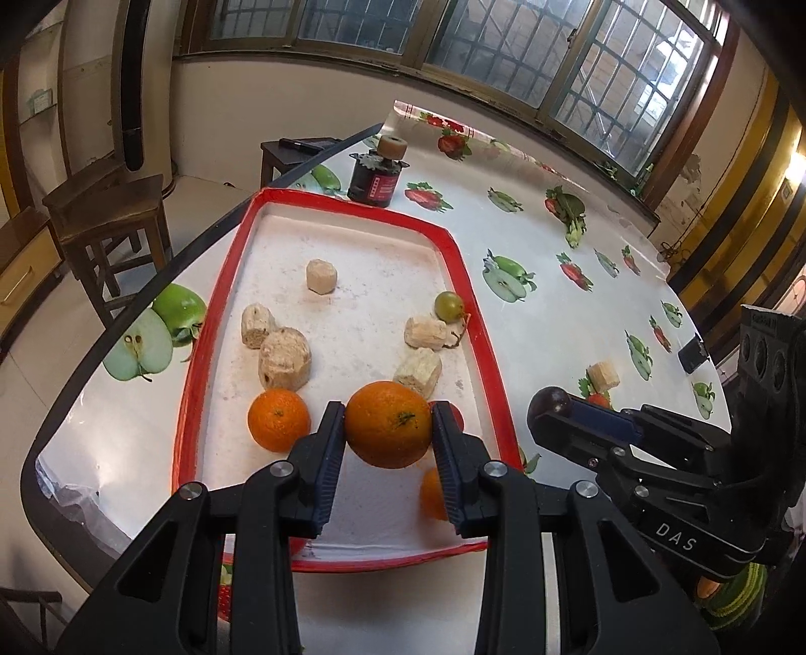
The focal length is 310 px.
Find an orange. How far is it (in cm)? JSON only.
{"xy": [387, 419], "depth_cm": 10.6}
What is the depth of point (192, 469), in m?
0.134
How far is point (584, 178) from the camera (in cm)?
110.4
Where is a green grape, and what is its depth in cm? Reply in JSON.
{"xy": [449, 308], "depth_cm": 26.3}
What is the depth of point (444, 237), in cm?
32.3
